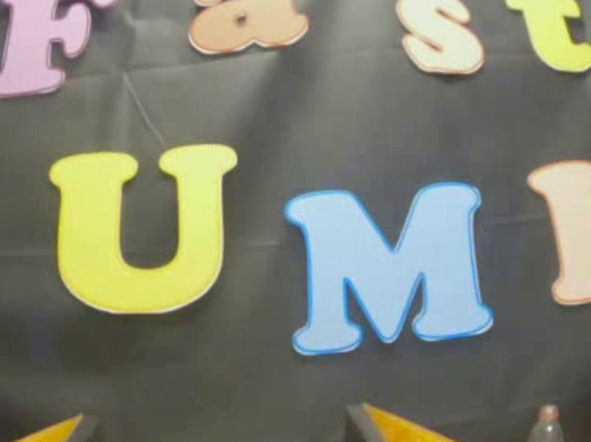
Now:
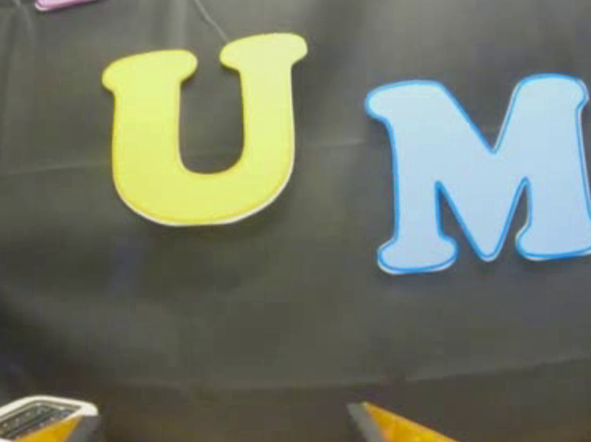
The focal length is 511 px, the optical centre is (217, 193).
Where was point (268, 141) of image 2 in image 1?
[200, 243]
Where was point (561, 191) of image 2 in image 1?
[453, 282]
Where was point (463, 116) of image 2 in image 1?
[370, 221]
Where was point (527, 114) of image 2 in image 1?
[426, 218]
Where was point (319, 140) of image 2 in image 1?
[244, 240]
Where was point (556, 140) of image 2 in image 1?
[450, 239]
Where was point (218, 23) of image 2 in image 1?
[157, 127]
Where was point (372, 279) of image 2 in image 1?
[288, 359]
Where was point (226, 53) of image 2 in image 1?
[165, 160]
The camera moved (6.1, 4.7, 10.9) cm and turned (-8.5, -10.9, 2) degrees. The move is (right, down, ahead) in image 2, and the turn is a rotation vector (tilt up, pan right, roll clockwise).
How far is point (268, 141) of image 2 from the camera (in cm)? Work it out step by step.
Match in image 1: (200, 243)
Lens distortion: too large to triangulate
Depth ≈ 79.2 cm
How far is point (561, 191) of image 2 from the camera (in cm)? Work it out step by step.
Match in image 1: (453, 282)
Lens distortion: too large to triangulate
Depth ≈ 65.5 cm
